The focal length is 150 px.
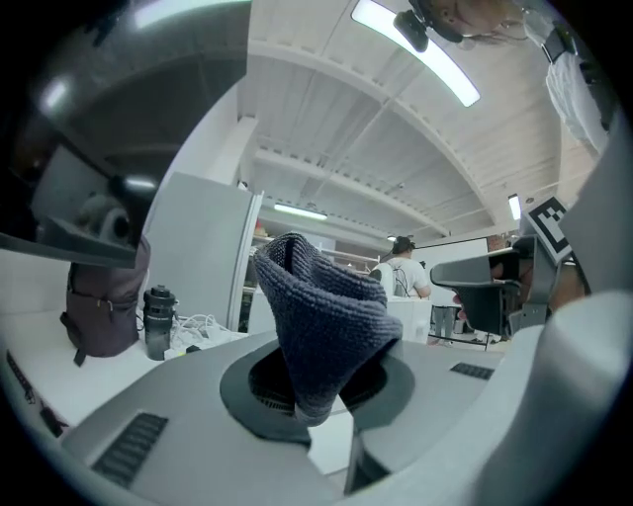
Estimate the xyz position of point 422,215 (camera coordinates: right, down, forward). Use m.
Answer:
(2.813, -0.908, 3.331)

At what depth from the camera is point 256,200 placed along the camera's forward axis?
82.1cm

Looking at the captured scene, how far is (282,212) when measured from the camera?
161.12 inches

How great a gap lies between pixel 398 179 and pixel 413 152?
66.9cm

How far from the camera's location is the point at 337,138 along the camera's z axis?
1783 mm

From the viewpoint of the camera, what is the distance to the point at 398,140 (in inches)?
63.19

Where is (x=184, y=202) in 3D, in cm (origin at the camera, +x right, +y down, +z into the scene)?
(-69.3, -26.0, 62.5)

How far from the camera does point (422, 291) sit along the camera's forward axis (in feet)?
3.93

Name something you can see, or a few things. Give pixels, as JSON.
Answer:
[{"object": "cloth", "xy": [321, 320]}]

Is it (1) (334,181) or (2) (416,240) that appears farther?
(2) (416,240)

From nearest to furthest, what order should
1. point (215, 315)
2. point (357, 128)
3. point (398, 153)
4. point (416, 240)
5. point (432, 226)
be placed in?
point (215, 315), point (357, 128), point (398, 153), point (432, 226), point (416, 240)

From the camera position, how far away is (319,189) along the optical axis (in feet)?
8.50

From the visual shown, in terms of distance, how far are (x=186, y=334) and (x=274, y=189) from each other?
338.5 cm

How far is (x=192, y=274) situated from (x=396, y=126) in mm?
2470

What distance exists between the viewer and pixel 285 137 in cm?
184.0

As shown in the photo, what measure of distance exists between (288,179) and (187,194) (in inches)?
98.35

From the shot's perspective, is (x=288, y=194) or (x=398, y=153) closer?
(x=398, y=153)

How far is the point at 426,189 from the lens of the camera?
2417 mm
